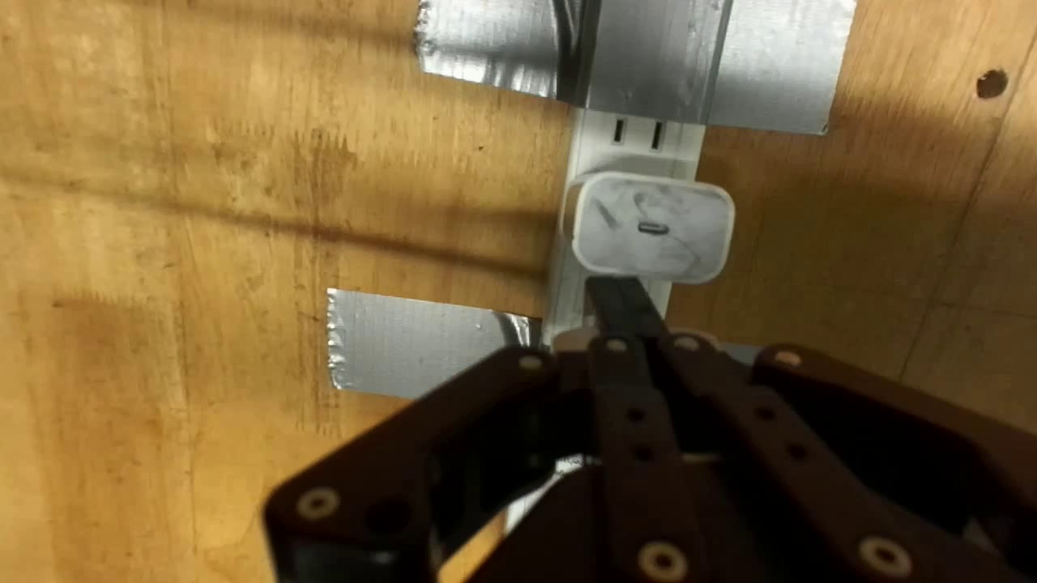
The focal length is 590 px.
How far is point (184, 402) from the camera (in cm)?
27.5
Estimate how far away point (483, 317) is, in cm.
25.0
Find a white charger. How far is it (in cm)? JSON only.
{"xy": [689, 250], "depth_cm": 16.2}
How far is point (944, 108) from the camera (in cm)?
21.3
